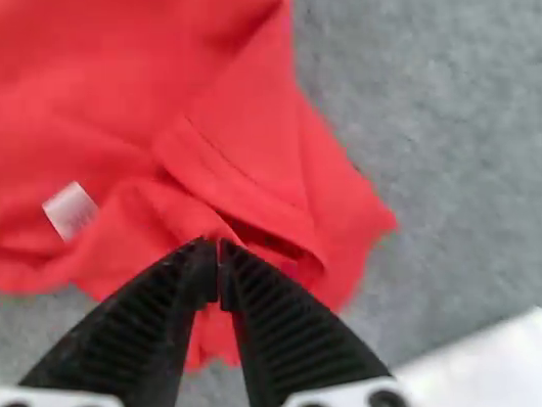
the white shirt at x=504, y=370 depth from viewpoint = 25.8 centimetres
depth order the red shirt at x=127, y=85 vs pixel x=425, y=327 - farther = pixel x=425, y=327
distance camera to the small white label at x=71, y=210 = 17.2 centimetres
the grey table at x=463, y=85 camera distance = 21.5 centimetres
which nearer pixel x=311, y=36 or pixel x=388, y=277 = pixel x=311, y=36
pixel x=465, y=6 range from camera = 20.5 centimetres
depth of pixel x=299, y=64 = 19.7 centimetres
